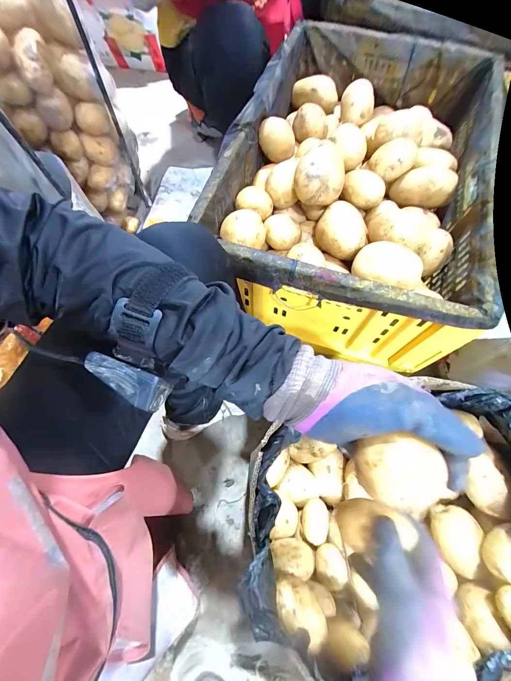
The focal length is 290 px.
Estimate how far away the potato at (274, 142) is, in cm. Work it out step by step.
Endpoints: (276, 116), (276, 163)
Real size ≈ 8.3 cm
Size in the image = 163 − 116 = 47 px
Depth = focal length × real size ÷ size in the image = 290 × 8.3 ÷ 47 = 51.2 cm
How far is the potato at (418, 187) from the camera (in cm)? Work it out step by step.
Endpoints: (391, 184), (455, 190)
Real size ≈ 10.9 cm
Size in the image = √((455 − 391)² + (190 − 184)²) = 64 px
Depth = focal length × real size ÷ size in the image = 290 × 10.9 ÷ 64 = 49.4 cm
